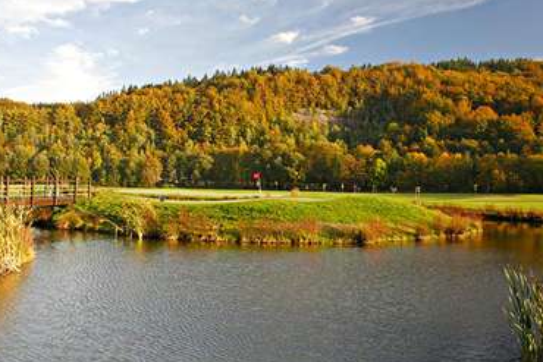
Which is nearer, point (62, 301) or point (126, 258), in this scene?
point (62, 301)

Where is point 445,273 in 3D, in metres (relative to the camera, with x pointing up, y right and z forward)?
(-4.35, 8.21, 28.95)

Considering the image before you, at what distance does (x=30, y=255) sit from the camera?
30194 mm

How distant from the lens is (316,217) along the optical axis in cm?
4306

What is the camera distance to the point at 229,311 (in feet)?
68.7

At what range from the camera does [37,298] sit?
73.1ft

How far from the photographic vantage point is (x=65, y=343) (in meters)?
17.0

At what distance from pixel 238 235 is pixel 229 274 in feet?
40.9

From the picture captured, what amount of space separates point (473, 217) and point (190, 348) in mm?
42628

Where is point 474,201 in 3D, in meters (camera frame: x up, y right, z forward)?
(-2.44, 24.53, 73.58)

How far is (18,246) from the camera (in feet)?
94.0

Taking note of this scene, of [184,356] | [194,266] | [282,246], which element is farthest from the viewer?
[282,246]

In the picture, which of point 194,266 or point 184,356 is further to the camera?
point 194,266

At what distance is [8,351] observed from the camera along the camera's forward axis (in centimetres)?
1618

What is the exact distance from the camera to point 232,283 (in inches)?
1011

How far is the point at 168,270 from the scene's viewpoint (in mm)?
28631

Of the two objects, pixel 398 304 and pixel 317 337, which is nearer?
pixel 317 337

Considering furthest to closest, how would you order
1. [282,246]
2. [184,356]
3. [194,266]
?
[282,246] → [194,266] → [184,356]

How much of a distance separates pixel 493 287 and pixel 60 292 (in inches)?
688

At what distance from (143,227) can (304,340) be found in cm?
2606

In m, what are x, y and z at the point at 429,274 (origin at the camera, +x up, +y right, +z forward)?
(-4.36, 7.35, 28.58)

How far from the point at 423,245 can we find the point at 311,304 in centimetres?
1977

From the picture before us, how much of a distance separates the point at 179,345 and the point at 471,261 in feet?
67.1
